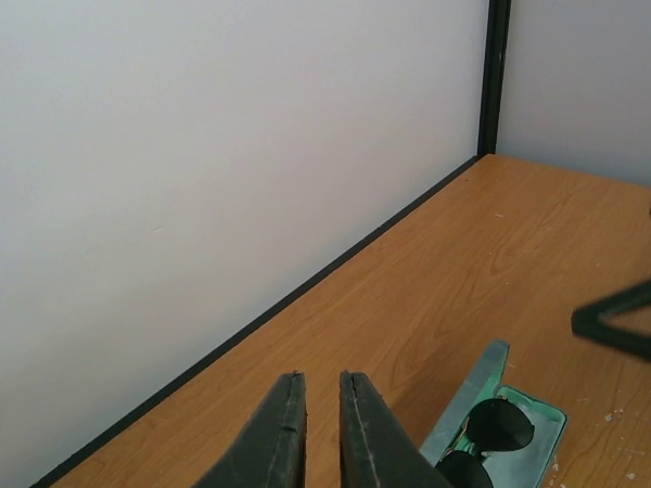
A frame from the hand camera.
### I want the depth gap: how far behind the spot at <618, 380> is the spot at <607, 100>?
approximately 296 millimeters

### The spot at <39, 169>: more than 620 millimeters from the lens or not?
nope

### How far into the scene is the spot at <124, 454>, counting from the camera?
approximately 450 millimeters

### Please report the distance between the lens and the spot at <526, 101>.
approximately 847 millimeters

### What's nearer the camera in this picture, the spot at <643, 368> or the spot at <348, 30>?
the spot at <643, 368>

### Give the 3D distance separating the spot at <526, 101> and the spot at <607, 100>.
approximately 140 millimeters

